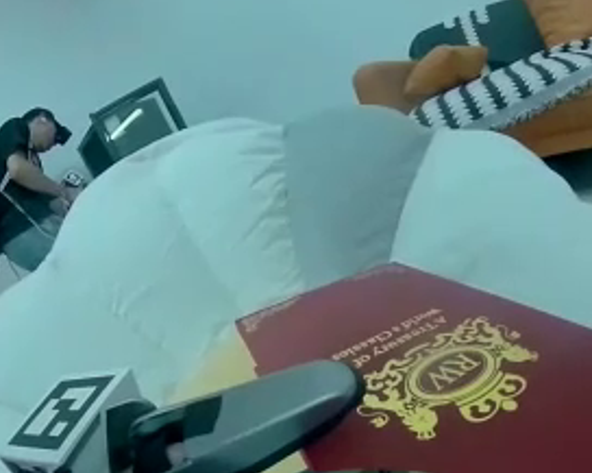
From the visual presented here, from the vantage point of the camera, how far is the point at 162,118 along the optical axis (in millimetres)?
1660

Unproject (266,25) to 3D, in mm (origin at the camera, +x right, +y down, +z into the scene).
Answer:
(-189, -1064, 1636)

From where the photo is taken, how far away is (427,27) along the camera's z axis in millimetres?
1268

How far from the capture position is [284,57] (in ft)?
5.50

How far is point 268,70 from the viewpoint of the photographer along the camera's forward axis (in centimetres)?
175.1

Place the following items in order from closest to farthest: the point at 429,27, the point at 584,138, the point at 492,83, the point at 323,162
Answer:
the point at 323,162 < the point at 584,138 < the point at 492,83 < the point at 429,27

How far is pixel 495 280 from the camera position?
0.24 metres

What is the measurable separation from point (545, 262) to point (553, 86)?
0.68 metres

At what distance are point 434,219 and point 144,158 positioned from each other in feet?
1.71

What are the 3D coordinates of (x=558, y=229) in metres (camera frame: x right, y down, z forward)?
(0.222, -0.016, 0.230)

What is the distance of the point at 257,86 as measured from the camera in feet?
5.99

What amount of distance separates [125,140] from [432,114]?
1.39 metres

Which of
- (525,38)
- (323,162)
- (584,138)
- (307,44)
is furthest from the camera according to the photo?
(307,44)

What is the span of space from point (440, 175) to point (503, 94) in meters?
0.52

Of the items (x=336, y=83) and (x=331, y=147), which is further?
(x=336, y=83)

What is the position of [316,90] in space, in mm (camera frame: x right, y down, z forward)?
(81, -738, 1677)

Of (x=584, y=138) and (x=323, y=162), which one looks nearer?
(x=323, y=162)

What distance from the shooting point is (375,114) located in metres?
0.53

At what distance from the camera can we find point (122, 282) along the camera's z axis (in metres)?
0.50

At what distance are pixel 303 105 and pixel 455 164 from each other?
1.49 meters

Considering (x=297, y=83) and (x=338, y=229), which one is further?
(x=297, y=83)

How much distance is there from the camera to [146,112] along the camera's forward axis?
5.335 feet

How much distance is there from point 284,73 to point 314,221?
1.46m
